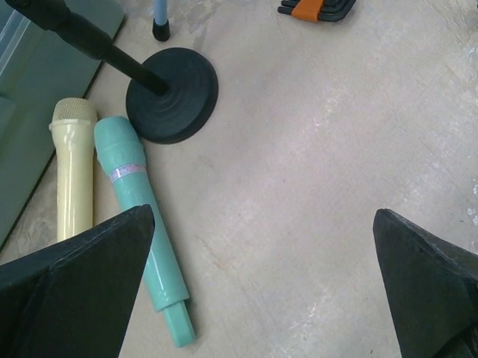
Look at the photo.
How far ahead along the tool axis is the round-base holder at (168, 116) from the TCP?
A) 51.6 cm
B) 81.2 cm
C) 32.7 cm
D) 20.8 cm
D
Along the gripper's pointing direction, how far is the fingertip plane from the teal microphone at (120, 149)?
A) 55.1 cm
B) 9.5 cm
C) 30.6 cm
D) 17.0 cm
D
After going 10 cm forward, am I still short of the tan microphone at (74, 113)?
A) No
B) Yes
B
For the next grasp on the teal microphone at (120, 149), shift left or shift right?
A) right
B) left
B
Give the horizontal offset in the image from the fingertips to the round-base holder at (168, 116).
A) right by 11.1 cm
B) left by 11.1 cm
B
